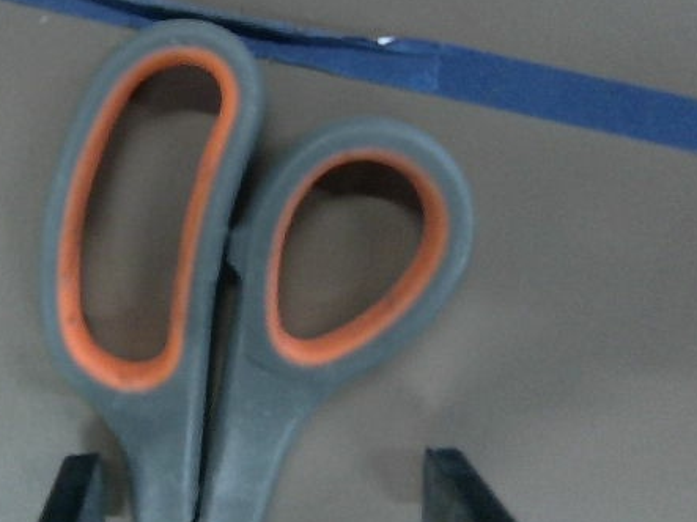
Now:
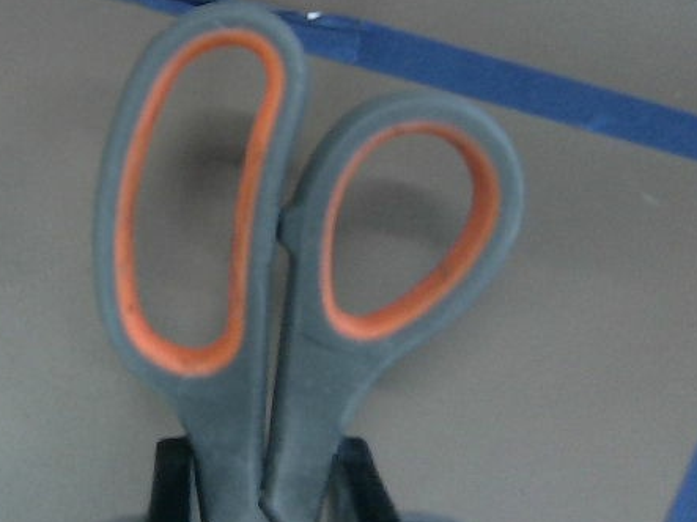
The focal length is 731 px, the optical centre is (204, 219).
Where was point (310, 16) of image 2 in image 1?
[381, 41]
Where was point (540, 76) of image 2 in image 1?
[656, 98]
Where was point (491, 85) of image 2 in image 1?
[598, 112]
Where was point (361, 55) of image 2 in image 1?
[442, 85]
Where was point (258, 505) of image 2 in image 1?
moved
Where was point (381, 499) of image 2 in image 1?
on the gripper
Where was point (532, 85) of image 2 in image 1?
[647, 110]
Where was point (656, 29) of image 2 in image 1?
out of view
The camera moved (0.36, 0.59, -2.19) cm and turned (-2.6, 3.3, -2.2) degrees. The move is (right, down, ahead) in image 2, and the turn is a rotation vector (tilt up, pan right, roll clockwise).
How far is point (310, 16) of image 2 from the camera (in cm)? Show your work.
In image 1: (381, 41)
Lens distortion: small
Corrected for the turn = (381, 41) rotated by (2.6, -3.3, 2.2) degrees = (346, 14)
Disparity in x = 346 − 310 = 36 px
Pixels from centre = 346 − 204 = 142 px
Depth = (focal length × move right − pixels from centre × move ahead) ÷ disparity = (731 × 0.36 − 142 × (-2.19)) ÷ 36 = (263.16 − (-310.98)) ÷ 36 = 574.14 ÷ 36 = 15.9 cm
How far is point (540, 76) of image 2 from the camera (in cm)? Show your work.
In image 1: (656, 98)
Lens distortion: small
Corrected for the turn = (656, 98) rotated by (2.6, -3.3, 2.2) degrees = (608, 85)
Disparity in x = 608 − 540 = 68 px
Pixels from centre = 608 − 204 = 404 px
Depth = (focal length × move right − pixels from centre × move ahead) ÷ disparity = (731 × 0.36 − 404 × (-2.19)) ÷ 68 = (263.16 − (-884.76)) ÷ 68 = 1147.92 ÷ 68 = 16.9 cm
